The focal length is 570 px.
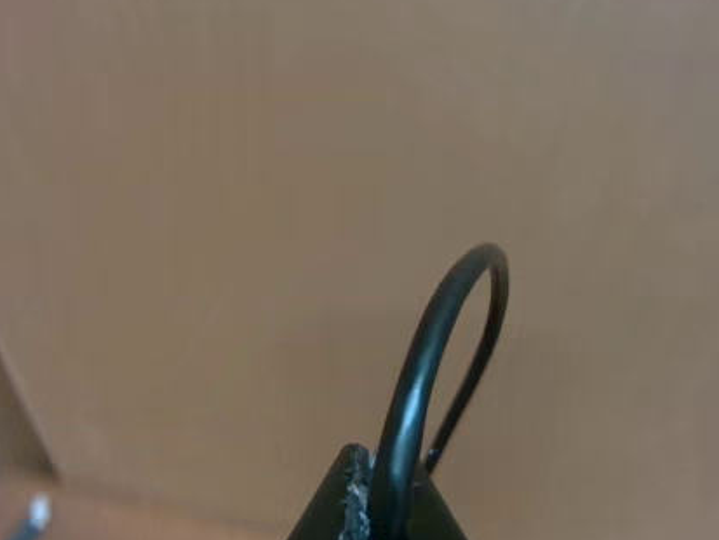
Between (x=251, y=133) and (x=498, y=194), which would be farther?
(x=251, y=133)

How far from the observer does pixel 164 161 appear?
295mm

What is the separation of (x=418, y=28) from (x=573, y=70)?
6.3 cm

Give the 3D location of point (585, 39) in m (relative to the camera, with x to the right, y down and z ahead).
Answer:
(0.085, -0.087, 0.208)

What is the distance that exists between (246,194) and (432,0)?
0.13m

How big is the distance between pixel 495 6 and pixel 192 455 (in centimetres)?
36.9

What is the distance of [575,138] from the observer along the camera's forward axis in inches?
8.97

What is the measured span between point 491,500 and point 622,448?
0.09 metres

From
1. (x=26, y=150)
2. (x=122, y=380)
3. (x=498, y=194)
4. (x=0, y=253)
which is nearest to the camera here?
(x=498, y=194)

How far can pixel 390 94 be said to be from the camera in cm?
24.2

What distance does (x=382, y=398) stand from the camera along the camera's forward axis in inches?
13.33

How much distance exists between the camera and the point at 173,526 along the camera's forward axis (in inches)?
17.38

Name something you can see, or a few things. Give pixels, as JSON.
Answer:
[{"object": "held cable", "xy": [409, 371]}]

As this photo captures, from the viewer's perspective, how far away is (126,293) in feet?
1.17

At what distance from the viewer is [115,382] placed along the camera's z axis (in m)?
0.41

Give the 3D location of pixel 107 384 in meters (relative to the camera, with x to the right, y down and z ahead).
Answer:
(-0.180, 0.082, 0.413)

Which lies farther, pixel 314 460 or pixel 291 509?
pixel 291 509

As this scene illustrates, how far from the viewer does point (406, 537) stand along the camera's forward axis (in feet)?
0.21
